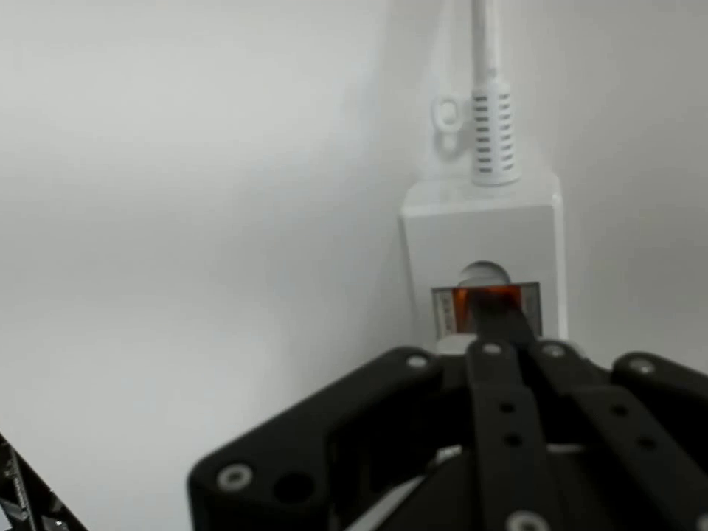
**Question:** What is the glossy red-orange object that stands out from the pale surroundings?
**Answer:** It is a rocker switch.

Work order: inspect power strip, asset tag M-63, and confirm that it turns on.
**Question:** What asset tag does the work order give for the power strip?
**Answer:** The asset tag is M-63.

**Question:** I'd like the distance from the camera to the ribbed sleeve located at (495, 133). Measure in millimeters.
**Answer:** The picture puts the ribbed sleeve located at (495, 133) at a depth of 159 mm.

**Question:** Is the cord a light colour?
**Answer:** Yes, it's white.

**Question:** Please determine whether the switch located at (462, 306) is closer to the camera than the spot at (152, 136).
**Answer:** Yep

**Question:** does the camera sit more than 100 mm from the spot at (617, 80)
**Answer:** Yep

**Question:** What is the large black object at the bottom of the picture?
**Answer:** A robot gripper

**Question:** How far off is the spot at (40, 431) from whoever took this picture (millimeters)?
**Answer:** From where the picture was taken, the spot at (40, 431) is about 301 mm away.

